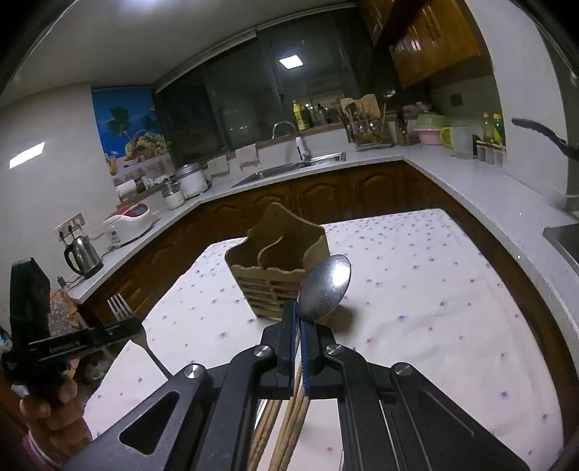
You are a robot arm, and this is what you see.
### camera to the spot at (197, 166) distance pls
1.73 m

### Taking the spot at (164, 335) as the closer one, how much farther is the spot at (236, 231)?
1.21 m

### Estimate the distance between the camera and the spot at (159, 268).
1.14 m

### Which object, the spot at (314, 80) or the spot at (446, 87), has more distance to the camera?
The spot at (314, 80)

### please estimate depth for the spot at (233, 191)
1.43 m

